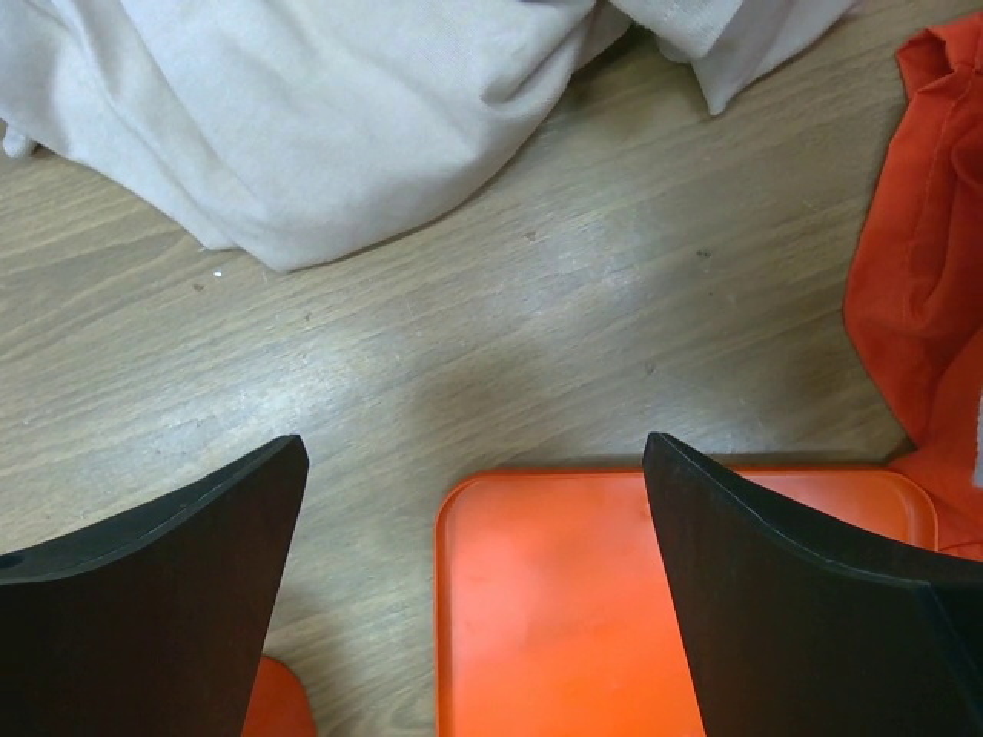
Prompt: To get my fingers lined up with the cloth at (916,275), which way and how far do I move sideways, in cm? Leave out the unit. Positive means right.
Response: +16.4

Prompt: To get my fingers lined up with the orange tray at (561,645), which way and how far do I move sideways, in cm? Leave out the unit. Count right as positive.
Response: +3.2

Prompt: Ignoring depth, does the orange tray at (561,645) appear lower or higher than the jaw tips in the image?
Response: lower

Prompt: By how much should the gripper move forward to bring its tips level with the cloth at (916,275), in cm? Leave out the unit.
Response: 8.9

